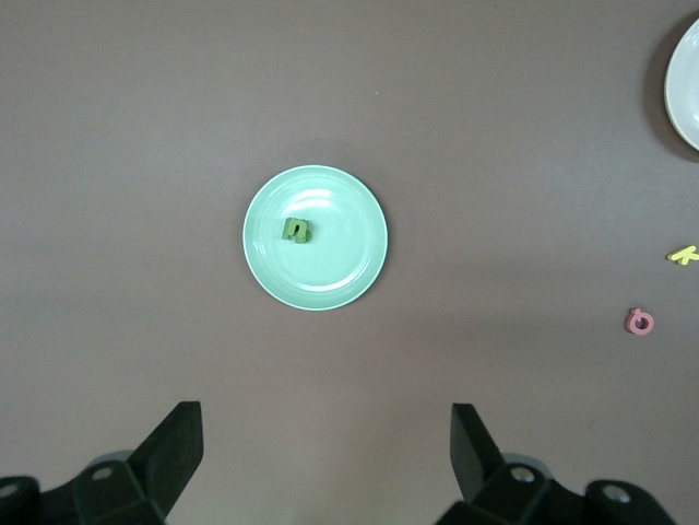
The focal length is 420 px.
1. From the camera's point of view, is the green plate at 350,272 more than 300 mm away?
Yes.
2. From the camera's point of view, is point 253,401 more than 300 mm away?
Yes.
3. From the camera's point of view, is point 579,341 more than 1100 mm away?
No.
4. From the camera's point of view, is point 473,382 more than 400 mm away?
Yes.
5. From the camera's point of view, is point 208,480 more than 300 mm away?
Yes.
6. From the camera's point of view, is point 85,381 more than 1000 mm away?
No.
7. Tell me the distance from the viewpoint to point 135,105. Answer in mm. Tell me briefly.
Maybe 592 mm.
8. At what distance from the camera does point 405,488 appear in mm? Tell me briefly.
Maybe 653 mm.
